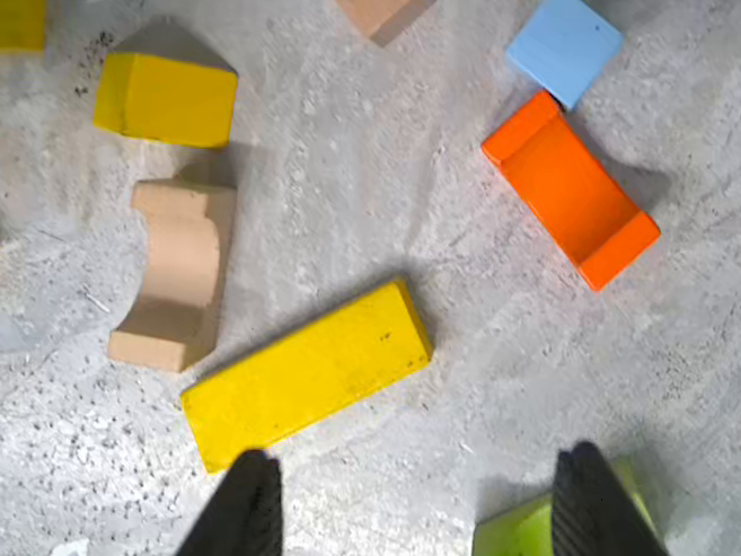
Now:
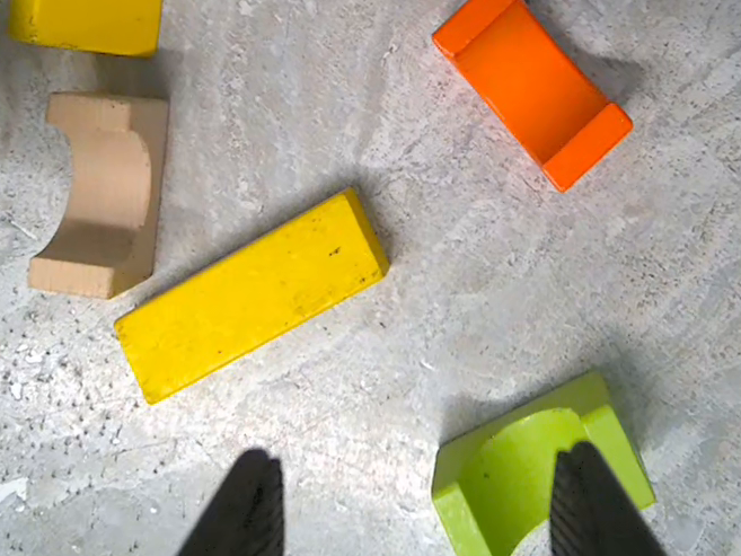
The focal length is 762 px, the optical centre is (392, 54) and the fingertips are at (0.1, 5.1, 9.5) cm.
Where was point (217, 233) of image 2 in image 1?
[276, 314]
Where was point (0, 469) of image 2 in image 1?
[63, 530]
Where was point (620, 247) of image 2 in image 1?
[647, 342]
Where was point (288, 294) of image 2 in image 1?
[341, 375]
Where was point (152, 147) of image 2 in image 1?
[221, 231]
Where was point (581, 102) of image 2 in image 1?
[613, 207]
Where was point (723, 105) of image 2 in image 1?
out of view
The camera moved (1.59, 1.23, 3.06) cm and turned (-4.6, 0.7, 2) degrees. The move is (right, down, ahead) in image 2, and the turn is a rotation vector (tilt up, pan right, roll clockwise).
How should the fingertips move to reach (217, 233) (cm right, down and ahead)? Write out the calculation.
Same point in image 1: (276, 314)
Lens distortion: small
Corrected for the turn = (276, 314) rotated by (4.6, -0.7, -2) degrees = (277, 252)
Disparity in x = 277 - 217 = 60 px
Pixels from centre = 277 - 392 = -115 px
Depth = (focal length · move right - pixels from centre · move ahead) / disparity = (762 · 1.59 - (-115) · 3.06) / 60 = (1211.58 - (-351.9)) / 60 = 1563.48 / 60 = 26.1 cm
Right of the camera ≈ -6.0 cm
Down from the camera ≈ 5.7 cm
From the fingertips = (right, down, depth) - fingertips = (-6.0, 5.7, 26.1) - (0.1, 5.1, 9.5) = (-6.1, 0.6, 16.6) cm
Between the fingers? no
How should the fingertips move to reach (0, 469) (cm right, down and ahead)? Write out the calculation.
Same point in image 1: (63, 530)
Lens distortion: small
Corrected for the turn = (63, 530) rotated by (4.6, -0.7, -2) degrees = (82, 462)
Disparity in x = 82 - 0 = 82 px
Pixels from centre = 82 - 392 = -310 px
Depth = (focal length · move right - pixels from centre · move ahead) / disparity = (762 · 1.59 - (-310) · 3.06) / 82 = (1211.58 - (-948.6)) / 82 = 2160.18 / 82 = 26.3 cm
Right of the camera ≈ -13.6 cm
Down from the camera ≈ 13.4 cm
From the fingertips = (right, down, depth) - fingertips = (-13.6, 13.4, 26.3) - (0.1, 5.1, 9.5) = (-13.7, 8.3, 16.8) cm
Between the fingers? no
